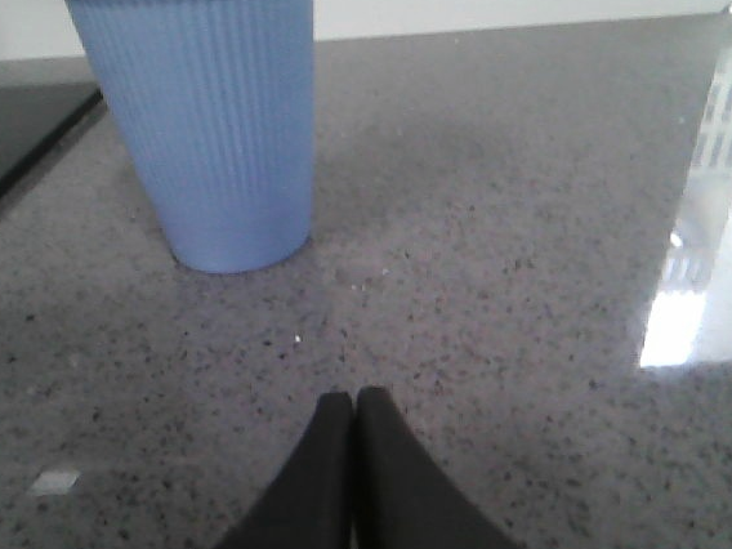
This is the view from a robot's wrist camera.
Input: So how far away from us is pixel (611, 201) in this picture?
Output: about 26.9 centimeters
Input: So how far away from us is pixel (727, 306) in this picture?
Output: about 20.8 centimeters
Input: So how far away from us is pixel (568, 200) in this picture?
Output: about 27.1 centimeters
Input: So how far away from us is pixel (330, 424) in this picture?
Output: about 9.8 centimeters
